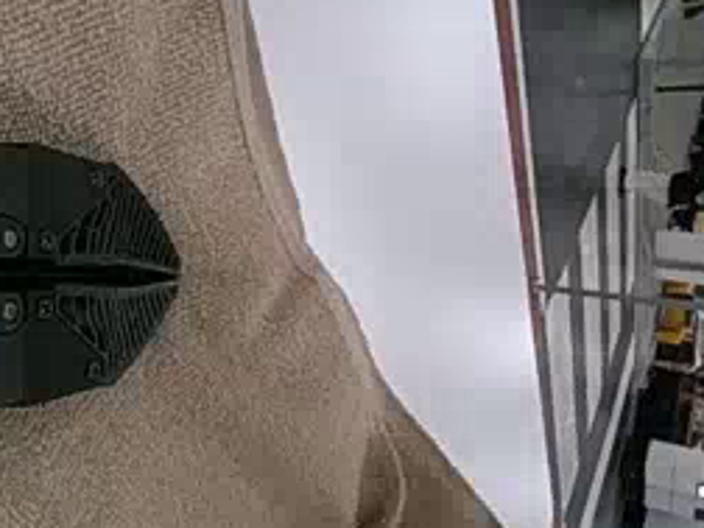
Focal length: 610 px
Operator: Depth to the surface at (551, 110), please.
Robot: It's 3.07 m away.
Operator: Not the pixel distance, the real one: how far is the surface at (643, 121) from the surface at (646, 1)?
Robot: roughly 0.95 m
Operator: Compute the depth of the surface at (646, 1) in camera coordinates.
Robot: 4.81 m or so.
Operator: Measure how far the surface at (565, 110) and the surface at (551, 110) are from each other.
Robot: Just about 0.27 m.
Operator: distance camera the surface at (585, 347)
Robot: That's 4.26 m.
Operator: Between the surface at (540, 300) and the surface at (643, 121), which is at greater depth?
Robot: The surface at (643, 121) is the more distant one.
Operator: Taking depth into account, what's the distance between the surface at (596, 68) and the surface at (540, 300)?
Robot: Straight line: 1.57 m.
Operator: What depth would a depth sensor at the camera report for the surface at (596, 68)?
Robot: Maybe 3.75 m.
